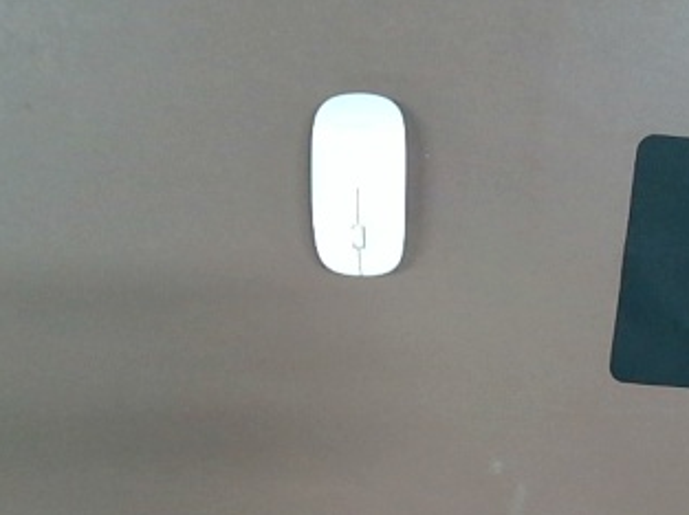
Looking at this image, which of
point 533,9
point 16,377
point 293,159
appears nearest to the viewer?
point 533,9

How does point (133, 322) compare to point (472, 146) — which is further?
point (133, 322)

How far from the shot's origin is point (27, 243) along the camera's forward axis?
59.0cm

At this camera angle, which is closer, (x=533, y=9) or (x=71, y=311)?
(x=533, y=9)

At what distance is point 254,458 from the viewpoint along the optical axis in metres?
0.59

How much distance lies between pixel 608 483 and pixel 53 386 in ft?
1.27

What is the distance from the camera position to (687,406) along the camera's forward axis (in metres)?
0.55

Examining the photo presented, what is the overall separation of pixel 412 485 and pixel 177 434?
6.53 inches

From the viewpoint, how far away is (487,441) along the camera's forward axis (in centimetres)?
57.0

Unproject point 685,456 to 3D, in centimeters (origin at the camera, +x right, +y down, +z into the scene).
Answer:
(23.5, 13.7, 55.3)

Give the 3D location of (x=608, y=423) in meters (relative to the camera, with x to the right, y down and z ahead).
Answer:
(0.180, 0.113, 0.557)

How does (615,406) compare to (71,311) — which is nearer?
(615,406)

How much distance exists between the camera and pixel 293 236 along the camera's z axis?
56.6cm

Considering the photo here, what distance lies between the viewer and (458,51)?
0.53 metres

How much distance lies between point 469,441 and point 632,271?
0.520 feet

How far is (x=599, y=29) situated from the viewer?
520 millimetres

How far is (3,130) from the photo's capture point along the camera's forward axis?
580mm

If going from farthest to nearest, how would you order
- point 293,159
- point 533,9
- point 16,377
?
1. point 16,377
2. point 293,159
3. point 533,9

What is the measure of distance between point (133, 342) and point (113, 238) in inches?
2.74

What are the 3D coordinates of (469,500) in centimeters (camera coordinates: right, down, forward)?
(8.7, 17.0, 57.8)

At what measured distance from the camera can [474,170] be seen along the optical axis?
1.785 ft

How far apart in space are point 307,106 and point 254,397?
0.20 metres

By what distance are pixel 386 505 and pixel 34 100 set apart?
348mm
